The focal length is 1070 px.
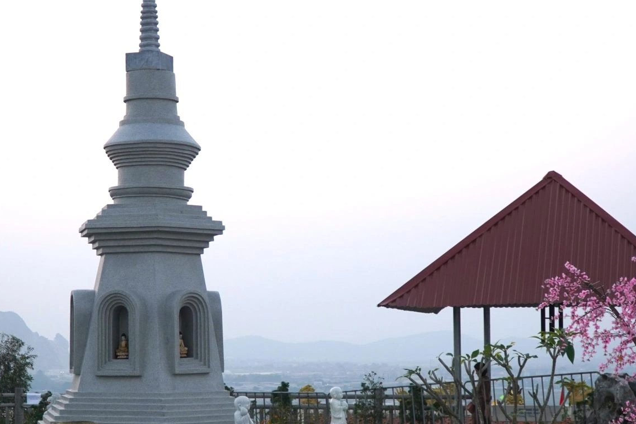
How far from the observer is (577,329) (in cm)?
1003

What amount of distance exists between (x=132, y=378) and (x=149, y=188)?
2772 mm

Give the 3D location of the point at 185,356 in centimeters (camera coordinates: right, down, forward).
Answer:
(-192, 210, 1534)

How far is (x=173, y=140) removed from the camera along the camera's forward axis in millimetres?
15676

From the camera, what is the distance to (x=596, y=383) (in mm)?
14326

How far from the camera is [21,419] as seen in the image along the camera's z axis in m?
19.3

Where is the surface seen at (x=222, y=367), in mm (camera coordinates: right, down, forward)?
(-1423, 2310, 15725)

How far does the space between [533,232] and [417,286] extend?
7.32 ft

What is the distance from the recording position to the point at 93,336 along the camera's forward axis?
15.0 m

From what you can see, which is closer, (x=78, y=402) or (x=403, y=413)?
(x=78, y=402)

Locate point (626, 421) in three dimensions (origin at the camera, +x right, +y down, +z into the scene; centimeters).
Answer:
(400, 272, 1384)

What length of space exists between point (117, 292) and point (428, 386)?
222 inches

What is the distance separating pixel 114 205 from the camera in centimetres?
1545

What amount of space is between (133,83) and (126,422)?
508cm

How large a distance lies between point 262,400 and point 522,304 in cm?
493

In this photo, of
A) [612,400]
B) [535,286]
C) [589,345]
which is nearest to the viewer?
[589,345]

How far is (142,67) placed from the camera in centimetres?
1595

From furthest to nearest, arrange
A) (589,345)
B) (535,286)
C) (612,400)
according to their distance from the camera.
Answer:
(535,286)
(612,400)
(589,345)

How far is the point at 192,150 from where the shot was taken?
1601 centimetres

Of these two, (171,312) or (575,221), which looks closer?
(171,312)

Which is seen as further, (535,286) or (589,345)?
(535,286)

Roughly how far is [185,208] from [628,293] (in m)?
7.46

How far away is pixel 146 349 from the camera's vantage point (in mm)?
14794
